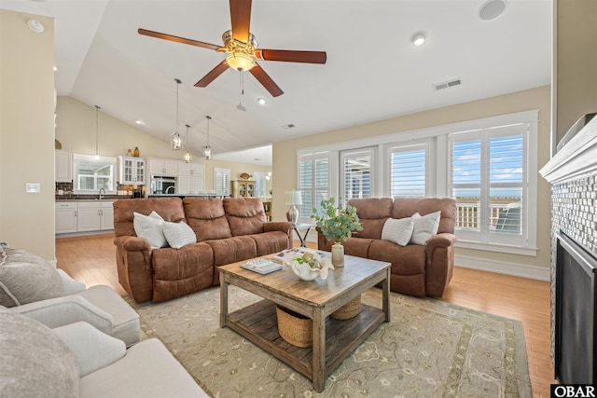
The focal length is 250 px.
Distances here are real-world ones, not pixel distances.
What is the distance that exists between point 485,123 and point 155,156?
8.58 meters

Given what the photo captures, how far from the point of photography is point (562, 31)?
1482mm

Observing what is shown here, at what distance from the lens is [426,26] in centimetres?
263

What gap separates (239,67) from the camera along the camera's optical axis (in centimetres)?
230

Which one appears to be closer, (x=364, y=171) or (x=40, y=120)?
(x=40, y=120)

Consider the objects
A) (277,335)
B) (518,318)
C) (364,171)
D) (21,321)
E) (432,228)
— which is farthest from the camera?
(364,171)

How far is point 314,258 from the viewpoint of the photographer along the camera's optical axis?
1749 mm

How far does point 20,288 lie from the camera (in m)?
1.05

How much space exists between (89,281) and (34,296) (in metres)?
2.48

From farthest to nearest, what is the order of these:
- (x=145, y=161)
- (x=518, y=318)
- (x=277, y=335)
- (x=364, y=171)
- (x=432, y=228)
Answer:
(x=145, y=161) → (x=364, y=171) → (x=432, y=228) → (x=518, y=318) → (x=277, y=335)

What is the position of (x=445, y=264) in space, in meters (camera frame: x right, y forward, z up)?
(1.45, 2.45, -0.65)

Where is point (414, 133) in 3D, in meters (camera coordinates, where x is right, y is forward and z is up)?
(1.97, 4.19, 1.11)

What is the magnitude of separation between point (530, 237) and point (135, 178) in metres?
9.02

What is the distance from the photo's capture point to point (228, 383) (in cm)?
142

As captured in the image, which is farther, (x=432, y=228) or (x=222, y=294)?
(x=432, y=228)

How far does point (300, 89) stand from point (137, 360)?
4.04 m

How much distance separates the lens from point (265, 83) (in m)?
2.79

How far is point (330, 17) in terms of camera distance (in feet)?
8.95

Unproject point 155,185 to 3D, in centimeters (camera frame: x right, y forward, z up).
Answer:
(-447, 772, 41)

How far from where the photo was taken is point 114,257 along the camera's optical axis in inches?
164

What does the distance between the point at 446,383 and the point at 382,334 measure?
0.52m

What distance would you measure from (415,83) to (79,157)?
815cm

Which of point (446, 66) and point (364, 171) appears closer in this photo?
point (446, 66)
